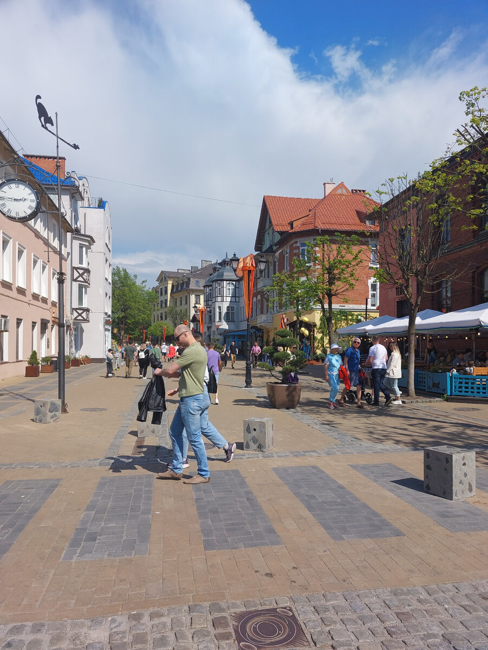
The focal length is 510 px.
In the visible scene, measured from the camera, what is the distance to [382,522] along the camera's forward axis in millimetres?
4809

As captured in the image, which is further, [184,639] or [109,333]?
[109,333]

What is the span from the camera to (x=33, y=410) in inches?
472

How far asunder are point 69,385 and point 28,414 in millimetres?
7953

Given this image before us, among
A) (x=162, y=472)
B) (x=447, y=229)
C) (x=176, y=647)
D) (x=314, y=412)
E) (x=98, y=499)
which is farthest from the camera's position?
(x=447, y=229)

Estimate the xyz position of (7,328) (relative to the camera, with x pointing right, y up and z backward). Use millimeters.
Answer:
(-10058, -150, -21641)

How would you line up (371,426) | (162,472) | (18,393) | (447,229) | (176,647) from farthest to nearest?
(447,229) > (18,393) > (371,426) > (162,472) > (176,647)

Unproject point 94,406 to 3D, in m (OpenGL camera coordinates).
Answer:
(-3.80, -2.07, -12.93)

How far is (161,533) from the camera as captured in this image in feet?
14.8

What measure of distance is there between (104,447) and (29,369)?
1722 cm

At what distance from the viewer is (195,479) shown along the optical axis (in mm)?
5992

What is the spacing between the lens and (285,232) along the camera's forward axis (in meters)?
41.9

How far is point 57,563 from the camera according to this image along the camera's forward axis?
392cm

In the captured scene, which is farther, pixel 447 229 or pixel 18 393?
pixel 447 229

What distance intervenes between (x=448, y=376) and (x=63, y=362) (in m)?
10.4

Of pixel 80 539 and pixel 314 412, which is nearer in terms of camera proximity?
pixel 80 539

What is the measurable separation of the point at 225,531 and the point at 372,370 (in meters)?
9.34

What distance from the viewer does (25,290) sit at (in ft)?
81.6

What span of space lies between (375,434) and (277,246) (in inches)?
1437

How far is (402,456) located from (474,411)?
5.80 meters

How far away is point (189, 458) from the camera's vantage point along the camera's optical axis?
24.2 ft

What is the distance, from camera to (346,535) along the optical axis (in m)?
4.48

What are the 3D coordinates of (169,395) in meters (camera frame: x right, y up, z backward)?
(-0.96, -0.90, -6.50)
